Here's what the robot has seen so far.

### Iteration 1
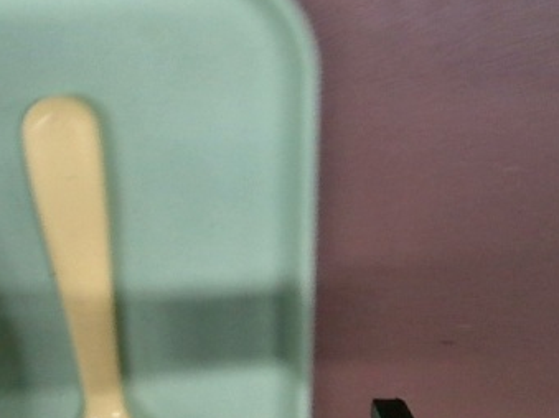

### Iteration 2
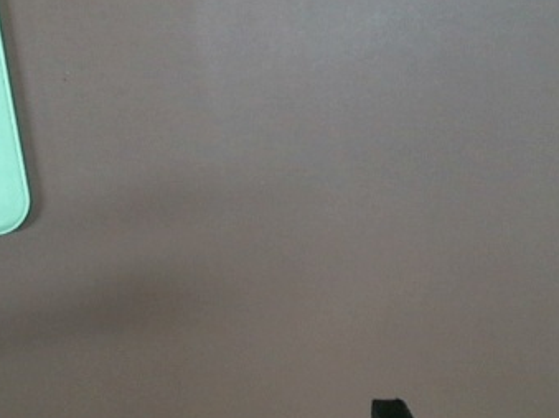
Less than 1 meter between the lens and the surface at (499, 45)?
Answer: yes
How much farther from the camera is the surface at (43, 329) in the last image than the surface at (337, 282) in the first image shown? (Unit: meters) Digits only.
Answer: 0.427
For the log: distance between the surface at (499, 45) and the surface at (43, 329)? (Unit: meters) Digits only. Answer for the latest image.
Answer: 0.526
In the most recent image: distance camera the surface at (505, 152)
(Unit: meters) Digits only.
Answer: 0.628
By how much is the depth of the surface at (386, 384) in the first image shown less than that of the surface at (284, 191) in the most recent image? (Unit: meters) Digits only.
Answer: 0.401
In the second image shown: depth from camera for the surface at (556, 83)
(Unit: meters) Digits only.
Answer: 0.618
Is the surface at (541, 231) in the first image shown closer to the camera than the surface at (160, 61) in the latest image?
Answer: yes
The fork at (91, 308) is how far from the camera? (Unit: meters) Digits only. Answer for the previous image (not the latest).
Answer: 0.199
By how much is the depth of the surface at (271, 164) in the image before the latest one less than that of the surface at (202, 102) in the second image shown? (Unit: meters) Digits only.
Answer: 0.409
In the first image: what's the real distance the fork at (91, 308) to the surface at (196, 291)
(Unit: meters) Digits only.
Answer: 0.034
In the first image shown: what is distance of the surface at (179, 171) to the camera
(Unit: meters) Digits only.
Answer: 0.193
